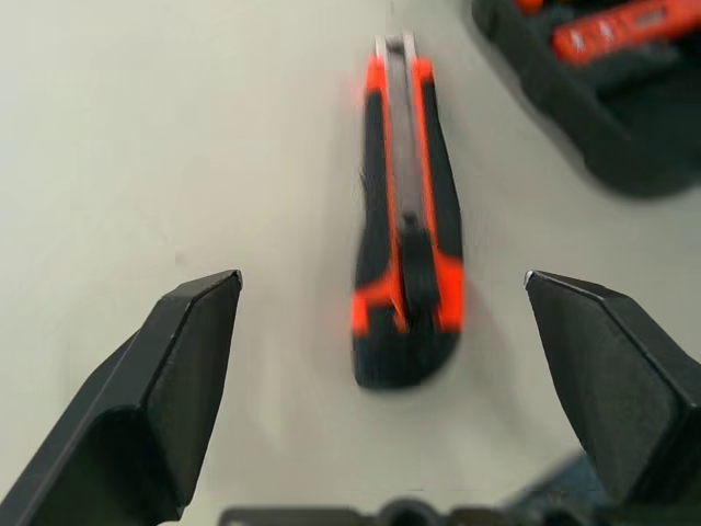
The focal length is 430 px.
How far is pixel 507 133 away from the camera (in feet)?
0.59

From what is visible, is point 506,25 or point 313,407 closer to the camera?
point 313,407

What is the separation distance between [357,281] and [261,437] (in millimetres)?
59

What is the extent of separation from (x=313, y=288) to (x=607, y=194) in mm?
121

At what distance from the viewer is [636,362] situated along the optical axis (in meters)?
0.07

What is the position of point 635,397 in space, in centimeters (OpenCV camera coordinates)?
(4.4, 2.1, 6.6)

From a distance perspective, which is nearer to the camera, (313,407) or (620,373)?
(620,373)

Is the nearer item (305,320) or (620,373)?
(620,373)

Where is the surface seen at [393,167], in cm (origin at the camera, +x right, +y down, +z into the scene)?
(1.6, -3.6, 16.1)

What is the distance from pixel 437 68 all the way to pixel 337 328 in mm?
123

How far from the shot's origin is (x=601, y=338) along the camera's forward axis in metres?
0.07

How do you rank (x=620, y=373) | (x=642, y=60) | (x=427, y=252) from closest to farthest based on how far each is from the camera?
1. (x=620, y=373)
2. (x=427, y=252)
3. (x=642, y=60)

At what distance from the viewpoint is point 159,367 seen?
0.06 metres

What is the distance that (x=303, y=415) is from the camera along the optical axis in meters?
0.14

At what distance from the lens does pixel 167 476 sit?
0.07 metres

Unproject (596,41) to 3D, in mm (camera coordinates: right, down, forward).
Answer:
(100, -90, 173)

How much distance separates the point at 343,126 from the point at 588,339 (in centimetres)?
13.5

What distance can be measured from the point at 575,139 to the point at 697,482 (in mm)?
134

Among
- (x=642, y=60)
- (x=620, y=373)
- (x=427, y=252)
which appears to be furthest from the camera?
(x=642, y=60)

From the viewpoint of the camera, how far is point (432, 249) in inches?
5.59

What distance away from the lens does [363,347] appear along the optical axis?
138mm

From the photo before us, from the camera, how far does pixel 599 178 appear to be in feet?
0.54

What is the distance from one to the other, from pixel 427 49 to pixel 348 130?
0.182ft
